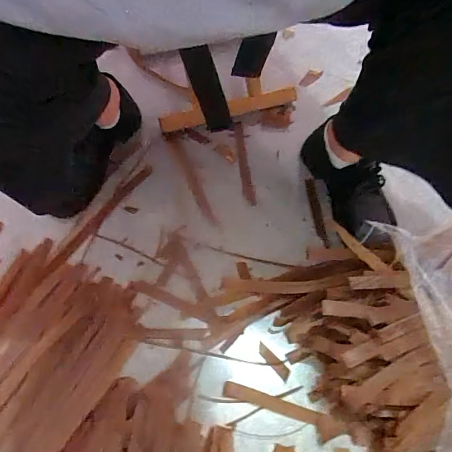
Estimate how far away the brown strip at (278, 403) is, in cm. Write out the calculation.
Opposite edges: (223, 387), (319, 419)
Physical span ≈ 13.6 cm
Apparent span = sqrt((319 - 223)^2 + (419 - 387)^2) = 101 px
Focal length ≈ 380 px
Depth = focal length * physical span / apparent span = 380 * 13.6 / 101 = 51.2 cm
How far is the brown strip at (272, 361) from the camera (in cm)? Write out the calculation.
Opposite edges: (258, 346), (288, 377)
Physical span ≈ 6.1 cm
Apparent span = sqrt((288 - 258)^2 + (377 - 346)^2) = 43 px
Depth = focal length * physical span / apparent span = 380 * 6.1 / 43 = 53.9 cm
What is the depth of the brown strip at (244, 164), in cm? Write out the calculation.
Opposite edges: (236, 121), (251, 206)
Physical span ≈ 15.5 cm
Apparent span = sqrt((251 - 236)^2 + (206 - 121)^2) = 86 px
Depth = focal length * physical span / apparent span = 380 * 15.5 / 86 = 68.5 cm
